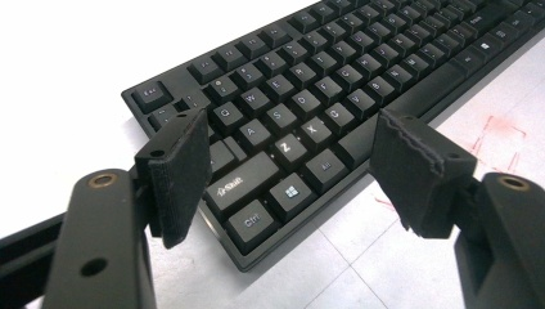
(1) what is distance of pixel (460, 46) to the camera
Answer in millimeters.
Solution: Approx. 204 mm.
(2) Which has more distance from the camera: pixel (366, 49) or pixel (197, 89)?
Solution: Pixel (366, 49).
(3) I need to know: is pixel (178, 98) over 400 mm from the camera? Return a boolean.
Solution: False
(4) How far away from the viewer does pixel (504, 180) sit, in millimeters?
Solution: Approx. 73 mm.
